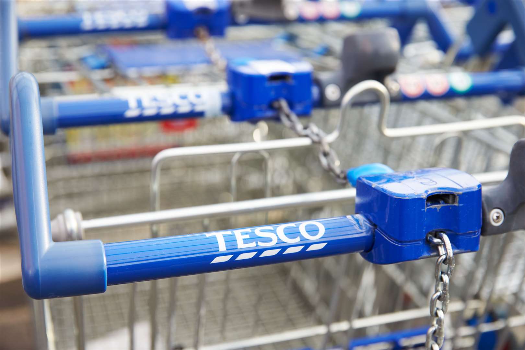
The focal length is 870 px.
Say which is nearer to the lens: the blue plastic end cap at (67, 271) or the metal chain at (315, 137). blue plastic end cap
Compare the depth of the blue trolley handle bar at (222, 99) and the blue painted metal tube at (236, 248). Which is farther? blue trolley handle bar
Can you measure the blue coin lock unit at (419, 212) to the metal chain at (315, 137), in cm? 16.5
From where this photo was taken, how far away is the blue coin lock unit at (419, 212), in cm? 52.4
